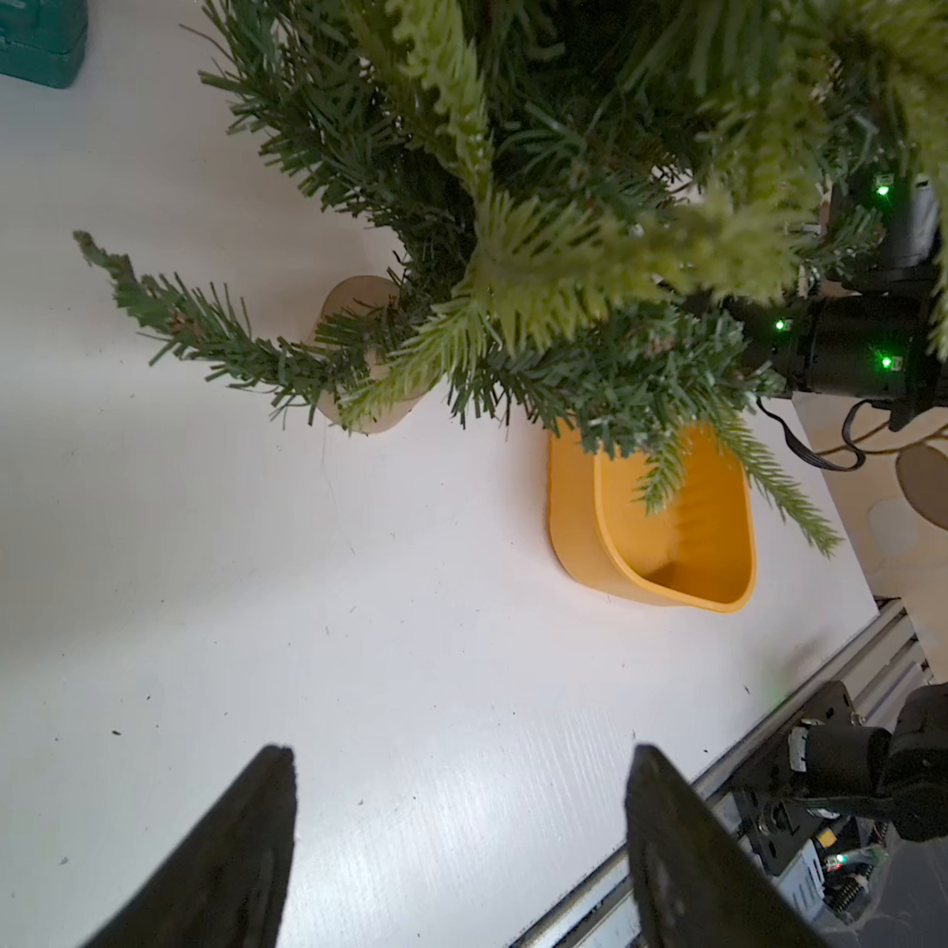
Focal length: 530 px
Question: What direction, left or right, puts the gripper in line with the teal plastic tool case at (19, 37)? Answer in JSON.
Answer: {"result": "left"}

